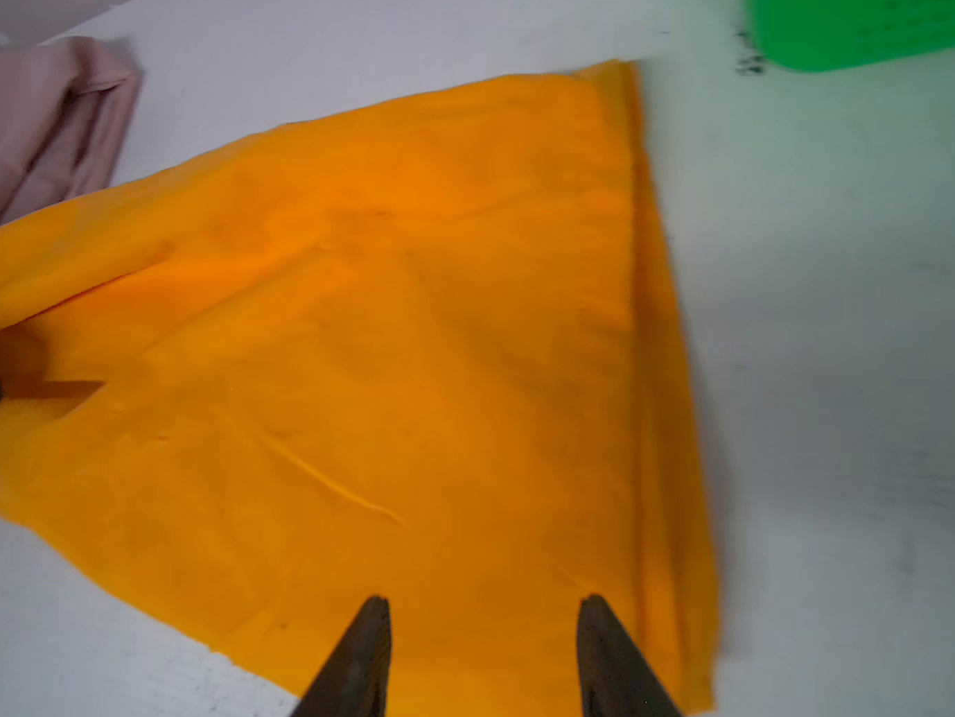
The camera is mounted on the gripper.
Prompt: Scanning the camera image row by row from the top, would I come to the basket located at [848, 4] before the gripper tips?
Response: Yes.

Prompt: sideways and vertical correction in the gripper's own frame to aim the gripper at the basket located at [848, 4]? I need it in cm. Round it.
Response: Right: 13cm; up: 12cm.

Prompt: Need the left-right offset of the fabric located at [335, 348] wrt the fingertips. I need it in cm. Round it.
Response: Left: 7cm.

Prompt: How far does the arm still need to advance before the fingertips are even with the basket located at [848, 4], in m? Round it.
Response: 0.14m.

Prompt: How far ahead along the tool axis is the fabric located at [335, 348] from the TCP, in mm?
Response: 150mm.

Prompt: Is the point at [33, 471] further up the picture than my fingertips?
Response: Yes.

